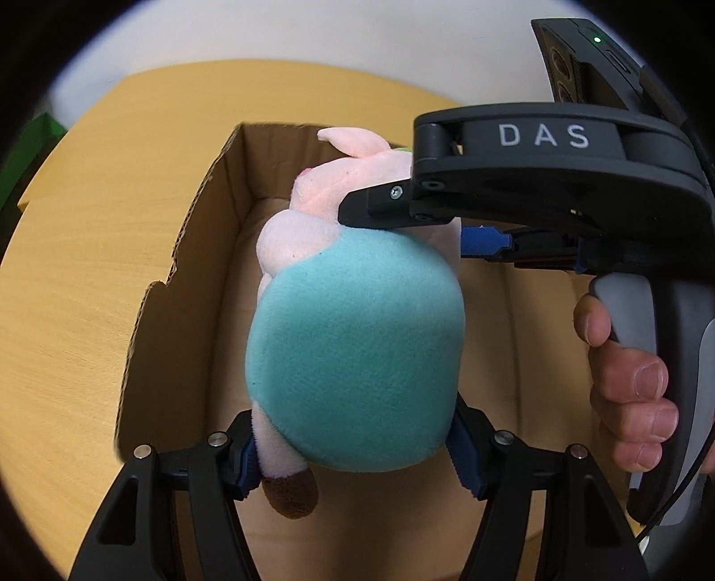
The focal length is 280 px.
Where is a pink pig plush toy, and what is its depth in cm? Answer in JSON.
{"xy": [356, 338], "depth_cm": 8.2}
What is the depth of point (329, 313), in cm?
8.2
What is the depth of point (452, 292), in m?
0.094
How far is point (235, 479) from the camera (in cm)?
6.3
